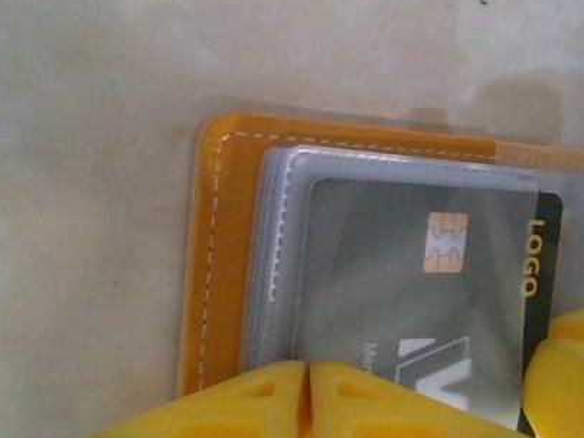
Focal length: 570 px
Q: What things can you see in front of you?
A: I can see a card holder with clear plastic sleeves, a chip card inside it, a pale surface, and yellow gripper fingers.
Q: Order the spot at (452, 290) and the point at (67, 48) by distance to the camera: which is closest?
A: The point at (67, 48).
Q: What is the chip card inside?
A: A clear plastic sleeve
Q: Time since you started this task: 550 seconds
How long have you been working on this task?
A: I have been working on this task for 550 seconds.
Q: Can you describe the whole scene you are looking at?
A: An open orange-brown holder with pale stitching lies on a pale, slightly mottled surface. Its clear plastic sleeves hold a dark grey-green card with a chip and some lettering. Yellow gripper fingers are visible along the bottom edge, and another yellow shape is at the lower right.
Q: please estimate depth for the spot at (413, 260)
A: Approximately 9.9 cm.
